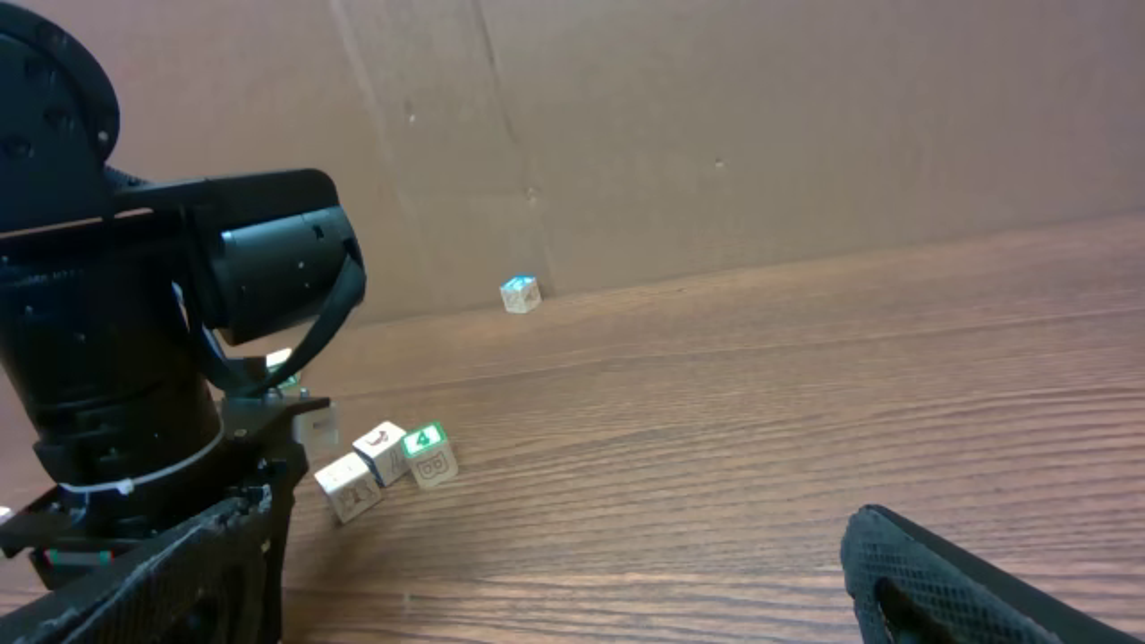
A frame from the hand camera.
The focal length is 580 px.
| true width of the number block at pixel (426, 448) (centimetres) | 3.0 |
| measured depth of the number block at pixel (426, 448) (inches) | 15.6 |
